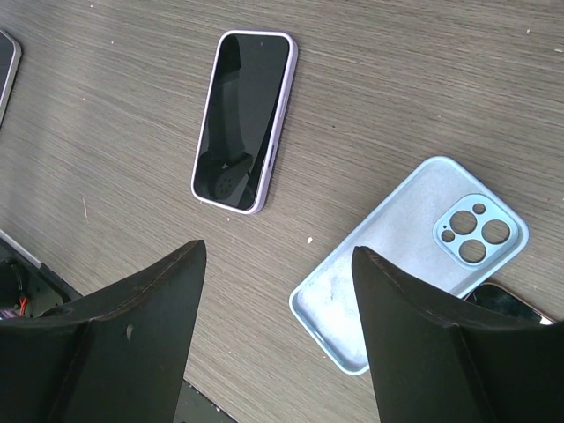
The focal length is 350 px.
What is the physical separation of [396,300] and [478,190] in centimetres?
17.3

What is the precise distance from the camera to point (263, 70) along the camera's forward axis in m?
0.282

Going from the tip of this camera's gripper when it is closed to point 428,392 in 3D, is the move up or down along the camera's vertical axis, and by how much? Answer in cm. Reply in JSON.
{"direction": "down", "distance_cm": 2.1}

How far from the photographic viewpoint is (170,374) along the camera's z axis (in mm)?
105

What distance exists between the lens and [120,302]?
0.080 meters

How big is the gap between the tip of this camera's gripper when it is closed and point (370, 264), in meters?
0.045

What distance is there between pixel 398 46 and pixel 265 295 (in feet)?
0.736

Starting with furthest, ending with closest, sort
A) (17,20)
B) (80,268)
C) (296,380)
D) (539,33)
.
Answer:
(17,20), (80,268), (296,380), (539,33)

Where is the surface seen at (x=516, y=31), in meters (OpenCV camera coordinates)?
(0.149, -0.115, 0.218)

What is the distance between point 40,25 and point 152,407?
0.505m

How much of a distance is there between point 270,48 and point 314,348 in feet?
0.817

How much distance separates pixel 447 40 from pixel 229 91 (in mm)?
171

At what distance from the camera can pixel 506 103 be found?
22.2 centimetres

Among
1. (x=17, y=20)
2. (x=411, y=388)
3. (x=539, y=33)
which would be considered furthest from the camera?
(x=17, y=20)

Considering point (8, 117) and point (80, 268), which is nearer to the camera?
point (80, 268)

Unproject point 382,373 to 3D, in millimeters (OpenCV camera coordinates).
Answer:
(30, 49, 103)

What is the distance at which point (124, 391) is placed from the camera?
0.250ft

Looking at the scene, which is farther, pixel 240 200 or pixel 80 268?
pixel 80 268

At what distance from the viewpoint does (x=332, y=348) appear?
10.82 inches

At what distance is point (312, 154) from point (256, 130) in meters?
0.051

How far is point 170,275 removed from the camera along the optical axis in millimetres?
105

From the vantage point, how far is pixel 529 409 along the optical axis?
0.048 meters

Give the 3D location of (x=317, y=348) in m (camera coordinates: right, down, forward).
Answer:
(0.028, 0.114, 0.284)

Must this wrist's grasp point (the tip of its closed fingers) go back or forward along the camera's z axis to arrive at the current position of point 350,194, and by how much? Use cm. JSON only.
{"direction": "forward", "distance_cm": 11.8}

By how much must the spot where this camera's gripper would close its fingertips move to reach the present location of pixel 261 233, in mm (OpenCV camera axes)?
(-16, 2, 153)

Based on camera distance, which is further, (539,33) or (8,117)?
(8,117)

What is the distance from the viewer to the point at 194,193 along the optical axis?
31.7cm
